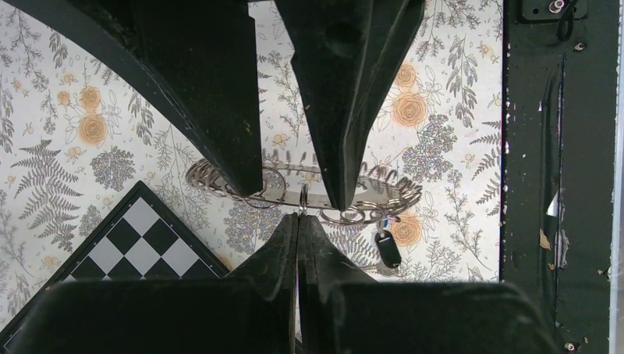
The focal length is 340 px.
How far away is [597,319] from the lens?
39.6 centimetres

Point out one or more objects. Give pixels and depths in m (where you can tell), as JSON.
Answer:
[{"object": "black base rail", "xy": [561, 185], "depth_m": 0.394}, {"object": "keyring", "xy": [381, 194]}]

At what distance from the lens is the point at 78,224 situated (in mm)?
448

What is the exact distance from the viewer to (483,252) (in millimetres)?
407

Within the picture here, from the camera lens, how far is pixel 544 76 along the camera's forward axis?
0.392 metres

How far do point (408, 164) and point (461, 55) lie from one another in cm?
14.4

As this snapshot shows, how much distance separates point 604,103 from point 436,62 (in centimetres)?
19.6

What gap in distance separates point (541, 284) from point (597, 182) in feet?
0.442

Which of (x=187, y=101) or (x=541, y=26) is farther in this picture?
(x=541, y=26)

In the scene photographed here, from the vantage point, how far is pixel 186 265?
41.6cm

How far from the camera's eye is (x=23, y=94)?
0.447m

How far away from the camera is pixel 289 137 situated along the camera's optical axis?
1.380 feet

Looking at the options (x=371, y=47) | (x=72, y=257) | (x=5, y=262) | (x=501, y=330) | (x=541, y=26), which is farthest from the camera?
(x=5, y=262)

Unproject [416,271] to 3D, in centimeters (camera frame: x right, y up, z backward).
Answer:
(12.9, -11.7, -41.4)

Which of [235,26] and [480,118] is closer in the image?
[235,26]

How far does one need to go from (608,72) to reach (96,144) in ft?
2.082

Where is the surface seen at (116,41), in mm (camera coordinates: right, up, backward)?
(-48, 33, -82)

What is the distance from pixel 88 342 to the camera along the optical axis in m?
0.029
